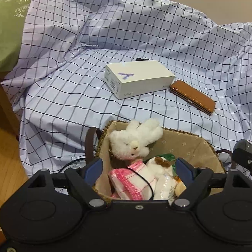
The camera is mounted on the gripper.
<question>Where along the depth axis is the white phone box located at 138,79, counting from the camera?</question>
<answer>32.0 cm</answer>
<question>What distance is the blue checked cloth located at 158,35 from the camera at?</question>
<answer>48.9 cm</answer>
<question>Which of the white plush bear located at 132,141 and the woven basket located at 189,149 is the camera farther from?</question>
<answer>the woven basket</answer>
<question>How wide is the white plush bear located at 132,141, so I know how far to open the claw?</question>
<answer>6.8 cm</answer>
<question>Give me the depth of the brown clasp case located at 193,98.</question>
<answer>38.4 cm</answer>
